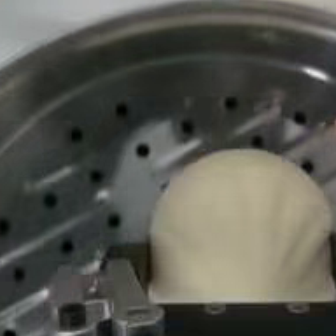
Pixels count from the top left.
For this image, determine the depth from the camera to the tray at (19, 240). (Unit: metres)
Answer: 0.283 metres.
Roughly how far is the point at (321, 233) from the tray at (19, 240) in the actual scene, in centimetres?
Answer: 14.2 centimetres.
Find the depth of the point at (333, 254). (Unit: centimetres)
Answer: 22.6 centimetres.
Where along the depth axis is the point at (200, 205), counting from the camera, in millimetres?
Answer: 230 millimetres.
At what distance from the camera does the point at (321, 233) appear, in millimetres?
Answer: 228 millimetres.
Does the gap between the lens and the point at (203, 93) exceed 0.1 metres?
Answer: Yes.
